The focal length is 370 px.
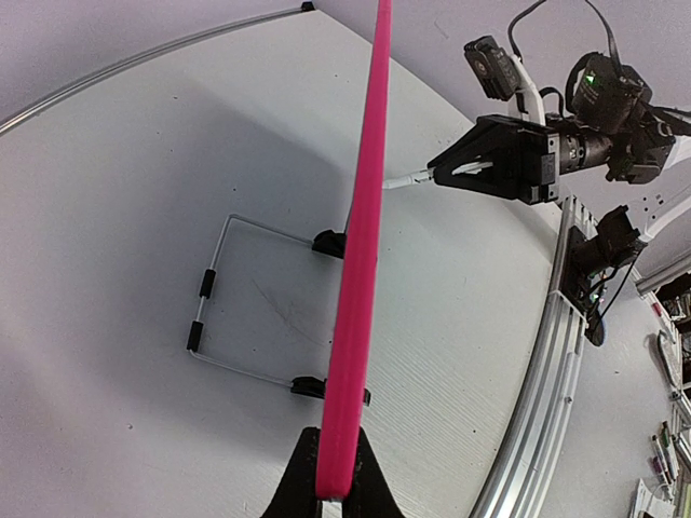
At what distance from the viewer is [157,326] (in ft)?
0.991

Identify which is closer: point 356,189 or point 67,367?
point 356,189

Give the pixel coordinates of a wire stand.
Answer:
[207, 284]

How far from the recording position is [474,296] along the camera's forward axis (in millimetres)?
463

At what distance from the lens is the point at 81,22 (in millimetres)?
341

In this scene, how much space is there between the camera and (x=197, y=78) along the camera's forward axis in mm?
471

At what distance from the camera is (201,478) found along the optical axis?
0.253 meters

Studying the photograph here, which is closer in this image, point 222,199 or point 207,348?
point 207,348

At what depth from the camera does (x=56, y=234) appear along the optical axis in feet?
0.976

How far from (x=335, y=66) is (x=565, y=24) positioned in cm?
44.8

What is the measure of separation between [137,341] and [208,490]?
14.3cm

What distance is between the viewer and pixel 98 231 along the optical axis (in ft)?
1.044

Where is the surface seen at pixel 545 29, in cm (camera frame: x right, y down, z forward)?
(39.5, -42.0, 52.7)

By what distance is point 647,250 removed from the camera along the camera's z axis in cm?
65.1

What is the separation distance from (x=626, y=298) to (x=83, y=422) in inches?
37.40

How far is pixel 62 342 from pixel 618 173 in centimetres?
56.4

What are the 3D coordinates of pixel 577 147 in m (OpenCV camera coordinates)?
(0.227, -0.099, 0.286)

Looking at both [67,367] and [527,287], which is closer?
[67,367]
